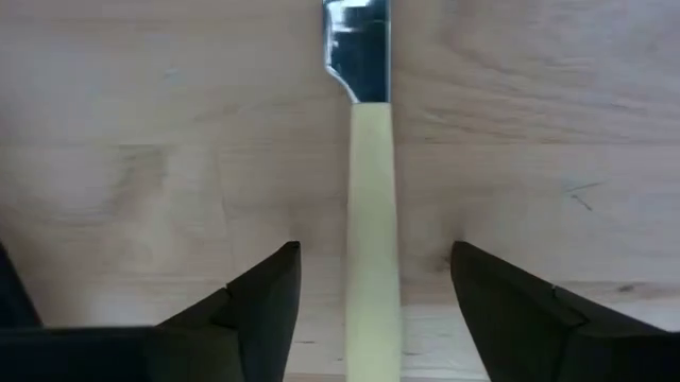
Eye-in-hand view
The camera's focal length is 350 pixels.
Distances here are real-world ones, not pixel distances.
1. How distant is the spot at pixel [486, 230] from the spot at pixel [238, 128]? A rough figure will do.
8 centimeters.
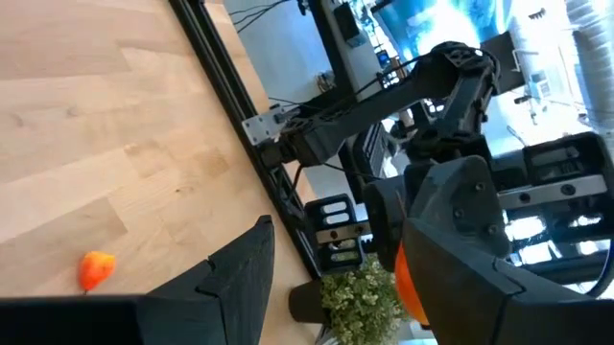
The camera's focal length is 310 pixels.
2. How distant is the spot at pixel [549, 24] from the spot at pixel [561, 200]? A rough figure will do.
489 centimeters.
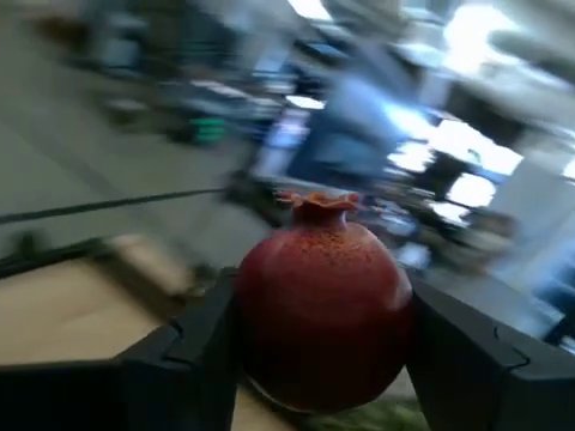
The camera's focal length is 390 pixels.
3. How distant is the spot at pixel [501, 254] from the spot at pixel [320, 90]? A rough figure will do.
355 centimeters.
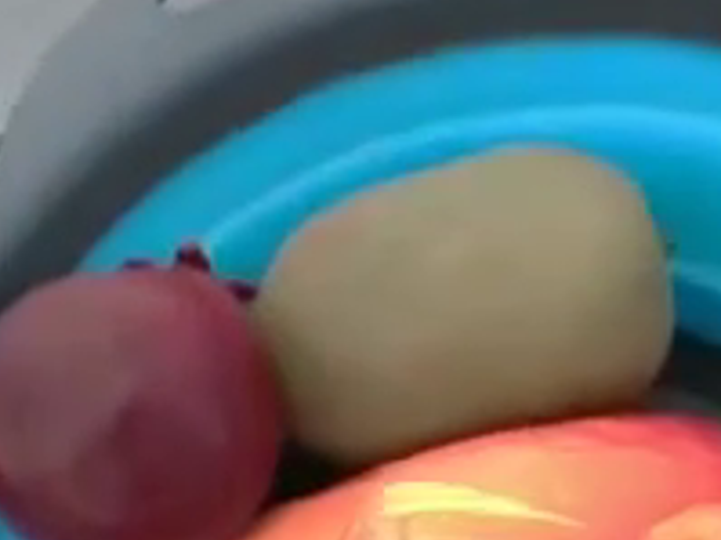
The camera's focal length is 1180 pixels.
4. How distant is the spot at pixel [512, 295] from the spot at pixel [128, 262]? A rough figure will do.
6 centimeters.
